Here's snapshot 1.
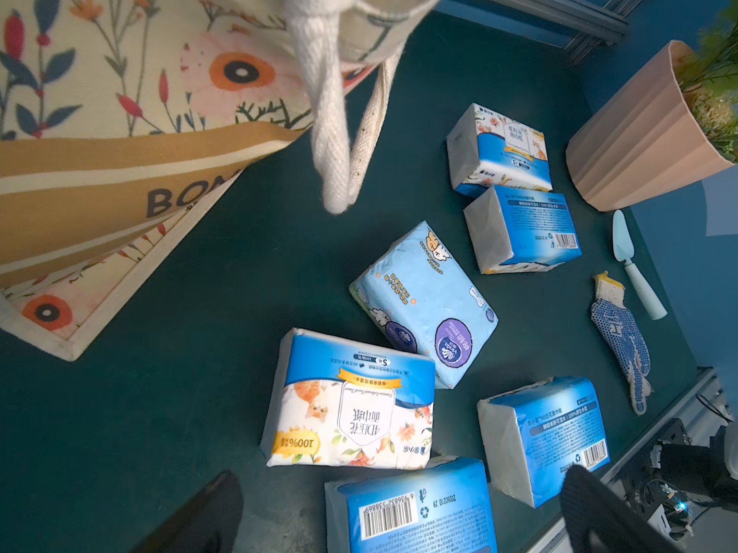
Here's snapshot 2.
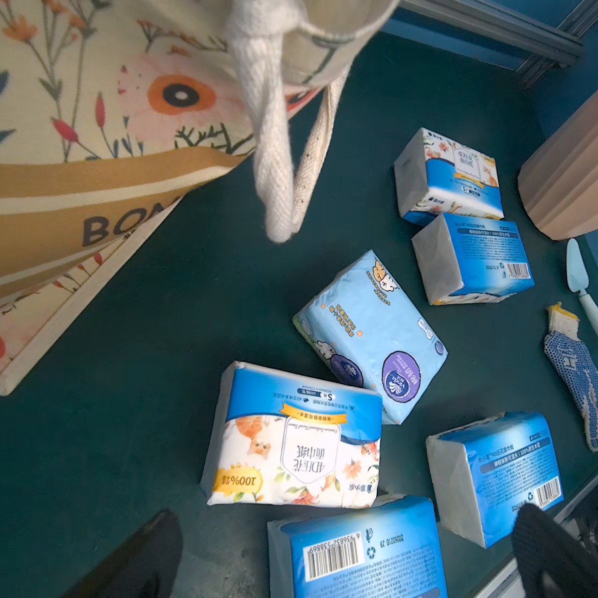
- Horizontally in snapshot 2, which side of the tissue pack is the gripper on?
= left
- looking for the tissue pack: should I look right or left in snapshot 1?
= right
